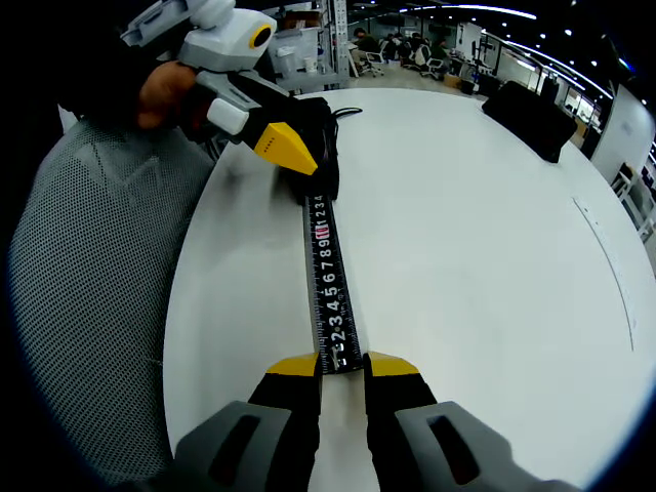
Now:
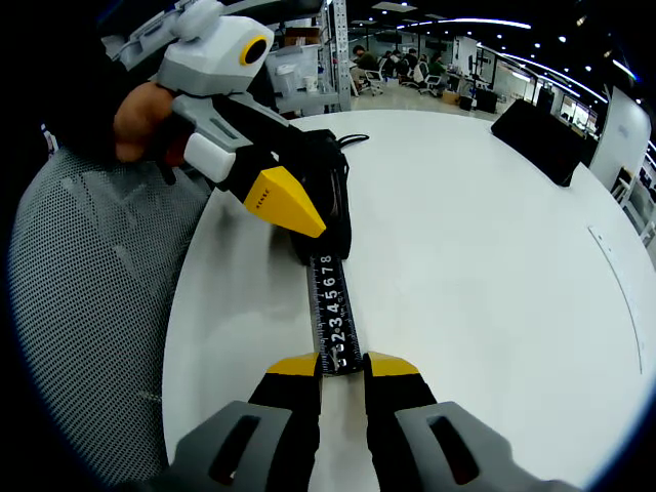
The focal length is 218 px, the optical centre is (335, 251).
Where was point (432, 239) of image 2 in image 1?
[413, 190]
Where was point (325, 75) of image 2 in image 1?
[325, 56]
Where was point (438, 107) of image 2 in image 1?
[438, 89]
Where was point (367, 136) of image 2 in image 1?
[360, 110]
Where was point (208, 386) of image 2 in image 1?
[212, 314]
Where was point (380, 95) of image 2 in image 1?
[381, 77]
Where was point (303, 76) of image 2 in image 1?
[303, 57]
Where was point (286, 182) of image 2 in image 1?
[287, 132]
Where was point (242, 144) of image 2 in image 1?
[253, 106]
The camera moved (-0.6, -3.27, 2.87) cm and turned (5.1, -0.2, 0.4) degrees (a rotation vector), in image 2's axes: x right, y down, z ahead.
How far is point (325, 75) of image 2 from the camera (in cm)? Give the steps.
In image 1: (325, 56)
Lens distortion: too large to triangulate
Depth by eye ≈ 105.9 cm
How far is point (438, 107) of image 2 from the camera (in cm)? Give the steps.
In image 1: (438, 89)
Lens distortion: too large to triangulate
Depth by eye ≈ 287.3 cm
